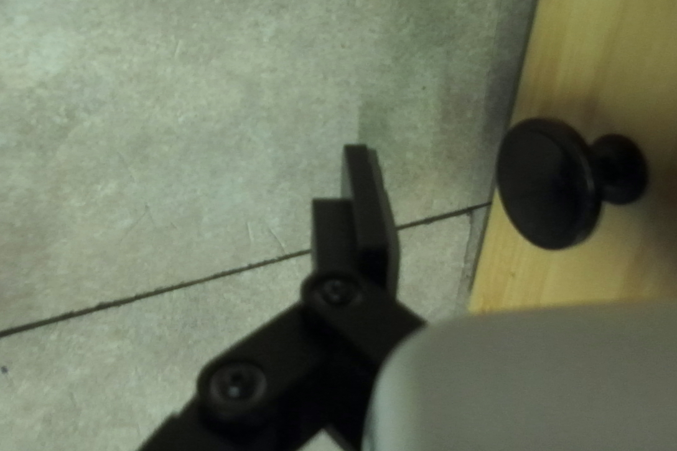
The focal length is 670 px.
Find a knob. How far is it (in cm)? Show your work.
Location: (554, 196)
Edge pixels: (496, 170), (629, 203)
Apparent size = sqrt((629 - 496)^2 + (203 - 170)^2) = 137 px
Physical size: about 3.4 cm
Distance from the camera = focal length * physical size / apparent size = 670 * 3.4 / 137 = 16.6 cm
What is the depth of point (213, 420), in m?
0.093
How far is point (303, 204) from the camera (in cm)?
18.8
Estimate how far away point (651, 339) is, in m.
0.076
